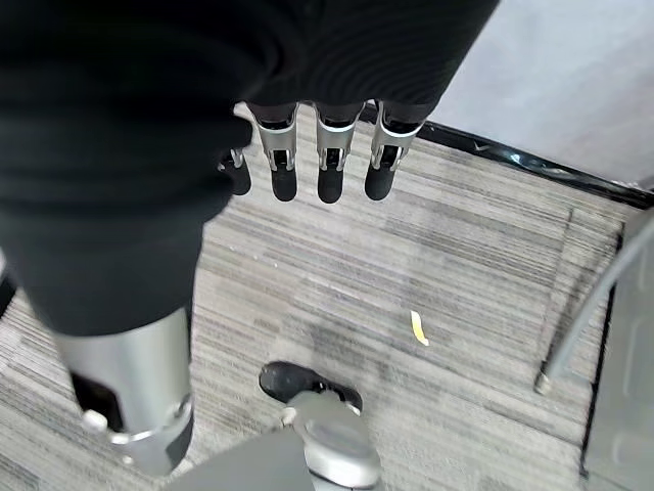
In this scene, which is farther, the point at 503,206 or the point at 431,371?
the point at 503,206

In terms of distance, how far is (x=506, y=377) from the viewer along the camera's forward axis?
1.929 ft

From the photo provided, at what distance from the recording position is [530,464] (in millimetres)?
550

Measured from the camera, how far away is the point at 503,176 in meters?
0.692

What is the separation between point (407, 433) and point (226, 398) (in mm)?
335

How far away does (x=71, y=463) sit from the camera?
1.981 feet

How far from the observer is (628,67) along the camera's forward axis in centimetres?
46.3

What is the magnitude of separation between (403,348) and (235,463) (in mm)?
454

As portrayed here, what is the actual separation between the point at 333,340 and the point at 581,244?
0.534m

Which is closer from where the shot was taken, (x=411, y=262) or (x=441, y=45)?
(x=441, y=45)

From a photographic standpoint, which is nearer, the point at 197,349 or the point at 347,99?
the point at 347,99

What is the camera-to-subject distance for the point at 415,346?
60.9cm

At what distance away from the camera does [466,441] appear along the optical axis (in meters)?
0.564

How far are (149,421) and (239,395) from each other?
23.22 inches

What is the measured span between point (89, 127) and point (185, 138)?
1.3cm

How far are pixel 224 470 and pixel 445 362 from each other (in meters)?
0.502

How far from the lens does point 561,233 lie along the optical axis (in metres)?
0.657

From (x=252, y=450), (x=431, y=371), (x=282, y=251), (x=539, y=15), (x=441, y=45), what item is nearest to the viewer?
(x=441, y=45)

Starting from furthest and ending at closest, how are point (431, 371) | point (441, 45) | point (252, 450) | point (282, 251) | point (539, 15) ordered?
point (282, 251)
point (431, 371)
point (539, 15)
point (252, 450)
point (441, 45)

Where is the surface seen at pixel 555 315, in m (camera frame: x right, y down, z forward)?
(0.463, 0.103, 0.615)

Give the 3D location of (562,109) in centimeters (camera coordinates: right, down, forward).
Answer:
(44.0, -26.4, 56.5)

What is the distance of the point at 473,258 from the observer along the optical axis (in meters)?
0.649

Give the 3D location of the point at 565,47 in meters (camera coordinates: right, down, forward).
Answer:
(0.377, -0.316, 0.474)
